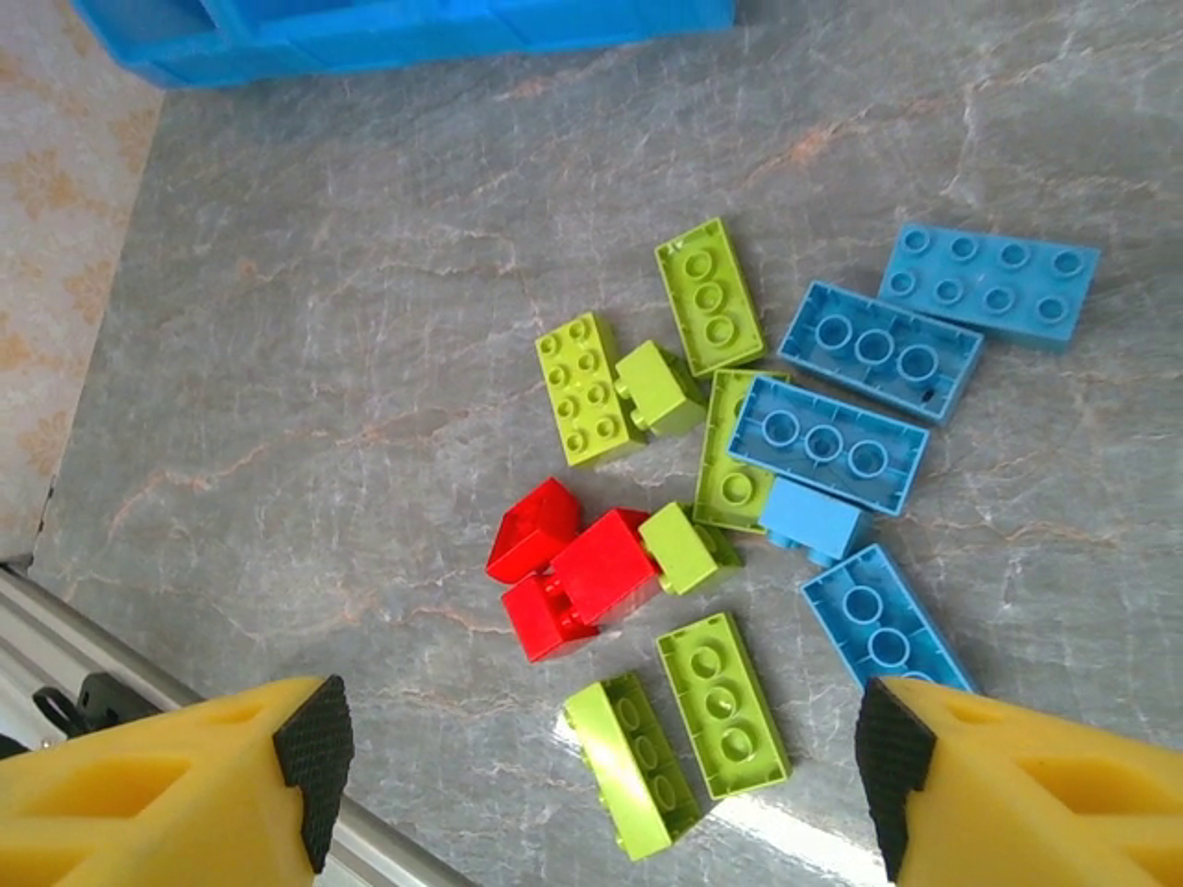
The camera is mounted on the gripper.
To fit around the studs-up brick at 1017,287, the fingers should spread 3 centimetres.
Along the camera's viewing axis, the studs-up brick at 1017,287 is 24 centimetres out.
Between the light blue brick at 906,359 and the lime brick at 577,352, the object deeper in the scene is the lime brick.
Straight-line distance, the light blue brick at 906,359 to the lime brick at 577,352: 14 centimetres.
